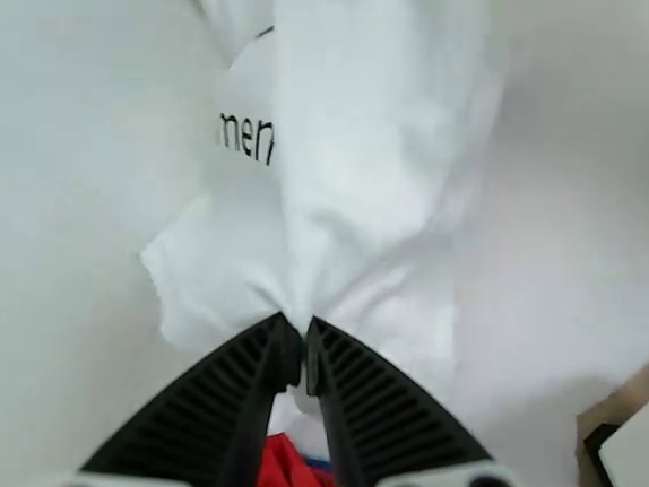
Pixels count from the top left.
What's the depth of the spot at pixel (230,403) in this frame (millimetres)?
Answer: 96 millimetres.
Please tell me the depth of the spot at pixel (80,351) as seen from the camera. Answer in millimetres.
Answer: 295 millimetres.
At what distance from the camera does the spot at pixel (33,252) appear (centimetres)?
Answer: 28.6 centimetres.
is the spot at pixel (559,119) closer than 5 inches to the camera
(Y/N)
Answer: N.
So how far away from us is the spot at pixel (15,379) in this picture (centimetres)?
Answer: 31.4 centimetres.
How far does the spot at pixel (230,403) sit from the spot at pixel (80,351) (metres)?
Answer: 0.236 metres.
